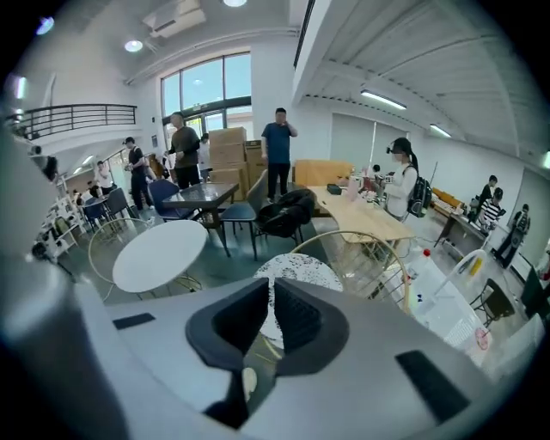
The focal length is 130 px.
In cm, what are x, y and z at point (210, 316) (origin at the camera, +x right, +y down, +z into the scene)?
(-3.2, 4.9, 5.2)

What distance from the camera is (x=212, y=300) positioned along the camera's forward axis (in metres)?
0.065

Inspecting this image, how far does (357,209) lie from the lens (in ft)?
3.316

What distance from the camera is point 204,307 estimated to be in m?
0.058

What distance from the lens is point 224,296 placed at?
0.230 ft

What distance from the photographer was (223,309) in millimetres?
59

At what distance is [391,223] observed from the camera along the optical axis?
808mm

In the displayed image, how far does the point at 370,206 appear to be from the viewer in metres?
1.035

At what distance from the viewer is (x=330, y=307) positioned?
6.1 centimetres

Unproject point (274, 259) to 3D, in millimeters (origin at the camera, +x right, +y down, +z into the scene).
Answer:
(-3, 209, 656)

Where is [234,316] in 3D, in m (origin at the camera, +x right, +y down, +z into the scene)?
(-0.025, 0.060, 0.066)

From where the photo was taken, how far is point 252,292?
0.266 feet
